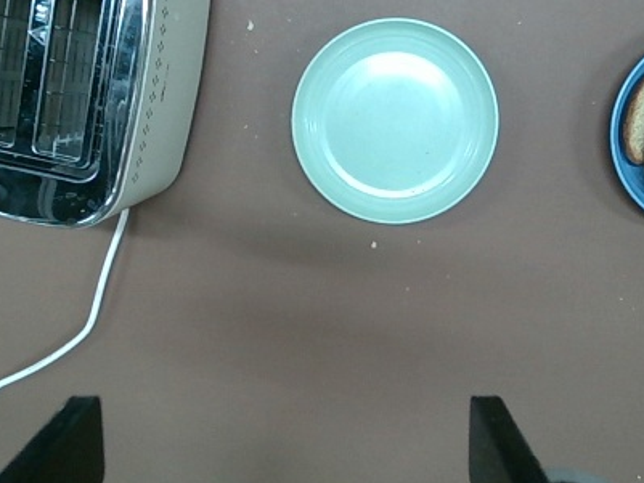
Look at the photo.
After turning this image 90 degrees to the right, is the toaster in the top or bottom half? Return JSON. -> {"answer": "top"}
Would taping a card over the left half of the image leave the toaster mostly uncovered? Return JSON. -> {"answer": "no"}
